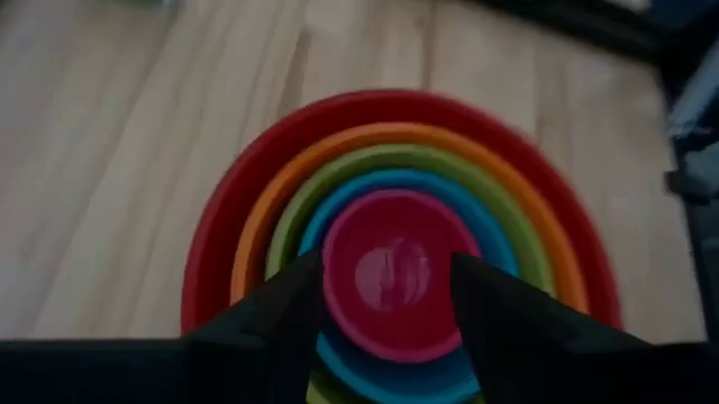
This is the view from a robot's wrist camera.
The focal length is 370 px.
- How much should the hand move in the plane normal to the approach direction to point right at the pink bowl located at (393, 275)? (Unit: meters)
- right: 0.011 m, down: 0.079 m
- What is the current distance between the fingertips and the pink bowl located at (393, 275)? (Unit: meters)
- 0.151 m
